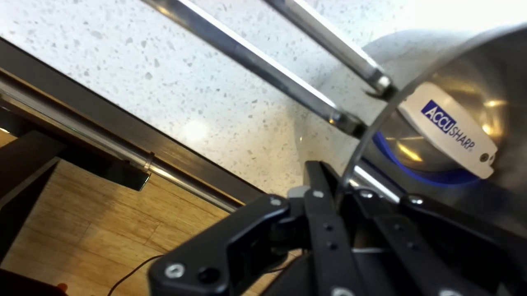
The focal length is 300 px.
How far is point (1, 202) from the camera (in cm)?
65.3
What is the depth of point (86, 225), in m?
1.213
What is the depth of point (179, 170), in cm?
31.3
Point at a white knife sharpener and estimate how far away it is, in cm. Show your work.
Pixel: (453, 129)
Edge pixels: (437, 148), (468, 113)
Apparent span = sqrt((468 - 437)^2 + (148 - 113)^2) = 47 px
True span ≈ 2.9 cm
Distance = focal length * true span / apparent span = 300 * 2.9 / 47 = 18.5 cm
